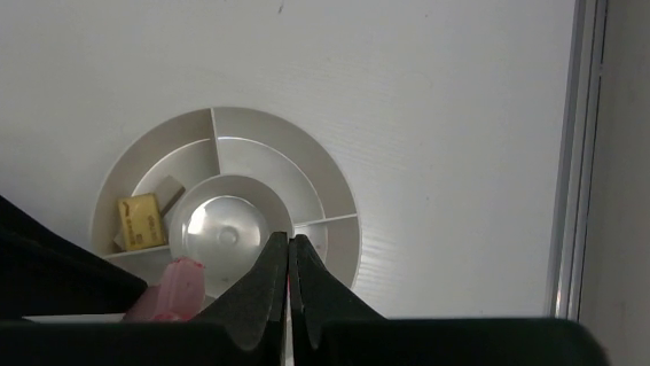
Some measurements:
Say the beige eraser is blown leftward. Does it drift toward the edge or the middle of the image?
A) the middle
B) the edge
Answer: B
When the beige eraser is dragged toward the photo's centre, which side of it leads, right or left?
A) right
B) left
Answer: A
